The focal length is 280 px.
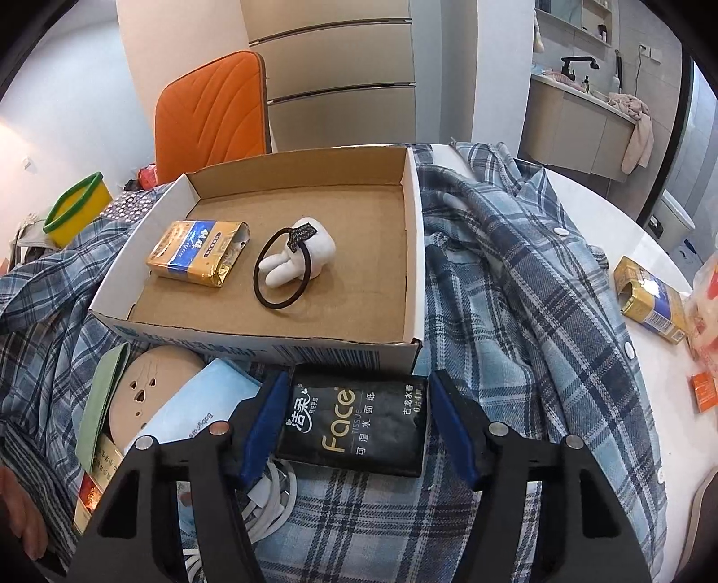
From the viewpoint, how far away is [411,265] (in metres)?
0.147

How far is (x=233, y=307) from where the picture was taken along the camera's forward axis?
17.7 centimetres

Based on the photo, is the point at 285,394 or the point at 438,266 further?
the point at 438,266

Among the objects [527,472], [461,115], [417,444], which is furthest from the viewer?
[461,115]

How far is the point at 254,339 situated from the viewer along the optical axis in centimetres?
11.8

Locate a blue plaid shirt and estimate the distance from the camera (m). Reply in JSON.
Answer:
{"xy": [515, 278], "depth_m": 0.138}

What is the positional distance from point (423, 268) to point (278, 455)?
0.355 feet

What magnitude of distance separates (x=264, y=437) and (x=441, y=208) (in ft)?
0.633

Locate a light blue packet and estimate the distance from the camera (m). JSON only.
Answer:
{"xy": [188, 412], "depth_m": 0.102}

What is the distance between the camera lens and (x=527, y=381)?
0.121 metres

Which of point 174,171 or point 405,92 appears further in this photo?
point 405,92

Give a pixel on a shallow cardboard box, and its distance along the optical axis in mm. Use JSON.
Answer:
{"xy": [415, 251], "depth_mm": 138}

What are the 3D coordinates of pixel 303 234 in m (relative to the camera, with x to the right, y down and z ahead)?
(-0.035, -0.042, 0.166)

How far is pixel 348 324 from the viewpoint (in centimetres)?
16.3

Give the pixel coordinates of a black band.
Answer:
(294, 265)

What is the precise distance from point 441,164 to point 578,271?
202 millimetres

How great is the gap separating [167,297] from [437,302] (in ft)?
0.683

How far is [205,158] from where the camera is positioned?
40.8 cm

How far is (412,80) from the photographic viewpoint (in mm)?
680

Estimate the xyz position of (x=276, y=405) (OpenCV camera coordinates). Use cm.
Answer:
(-3.1, 3.9, 9.6)

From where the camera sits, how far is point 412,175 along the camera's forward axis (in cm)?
17.7
